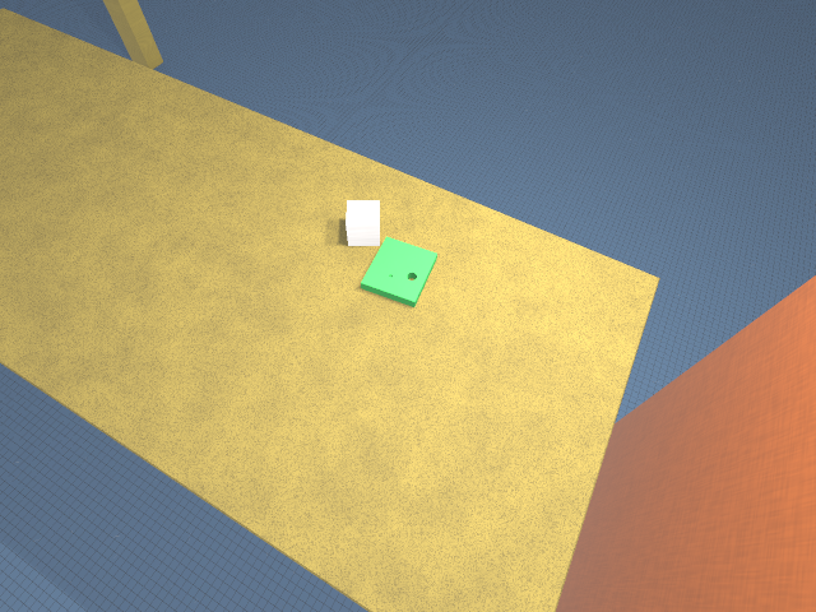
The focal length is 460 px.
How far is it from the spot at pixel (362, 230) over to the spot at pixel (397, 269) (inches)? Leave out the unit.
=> 3
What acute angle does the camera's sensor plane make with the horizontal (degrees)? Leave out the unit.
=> 32
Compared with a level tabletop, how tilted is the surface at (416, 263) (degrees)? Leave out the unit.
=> 0
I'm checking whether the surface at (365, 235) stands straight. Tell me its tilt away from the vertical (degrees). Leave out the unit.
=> 0
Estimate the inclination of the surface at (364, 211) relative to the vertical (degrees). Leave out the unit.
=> 90
